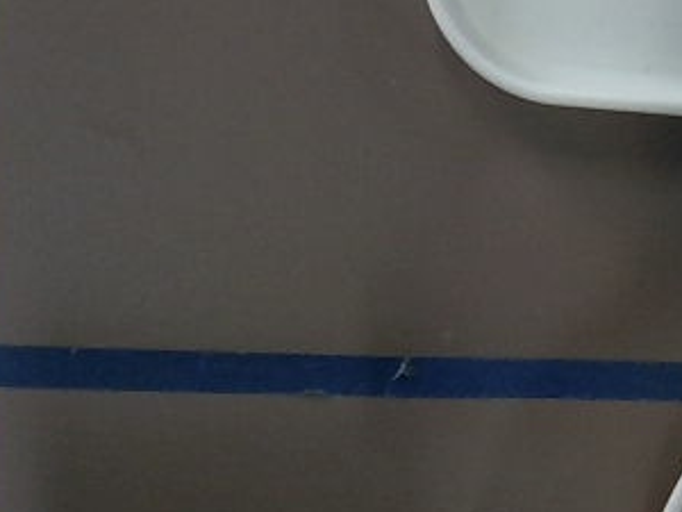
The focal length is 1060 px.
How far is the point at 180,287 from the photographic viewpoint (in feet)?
0.906

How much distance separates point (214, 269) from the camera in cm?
27.5

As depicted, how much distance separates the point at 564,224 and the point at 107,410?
0.126 metres

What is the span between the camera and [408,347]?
0.278 meters

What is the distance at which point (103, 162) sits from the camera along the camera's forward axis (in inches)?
10.72

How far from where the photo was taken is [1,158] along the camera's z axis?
273 millimetres

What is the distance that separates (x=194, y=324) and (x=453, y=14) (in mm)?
101

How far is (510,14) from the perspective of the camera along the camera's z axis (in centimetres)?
26.5

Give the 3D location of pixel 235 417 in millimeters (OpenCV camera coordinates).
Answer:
(-27, 41, 280)

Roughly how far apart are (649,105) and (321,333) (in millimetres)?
102

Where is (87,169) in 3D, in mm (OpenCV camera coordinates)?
(-61, -21, 273)

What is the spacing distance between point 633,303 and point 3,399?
162mm

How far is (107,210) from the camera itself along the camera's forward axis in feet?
0.898

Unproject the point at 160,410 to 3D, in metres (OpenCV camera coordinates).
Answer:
(-0.045, 0.039, 0.281)

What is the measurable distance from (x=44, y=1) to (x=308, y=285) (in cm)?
9.3

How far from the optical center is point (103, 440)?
0.923ft

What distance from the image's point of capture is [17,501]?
283 mm

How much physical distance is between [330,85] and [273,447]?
94 millimetres
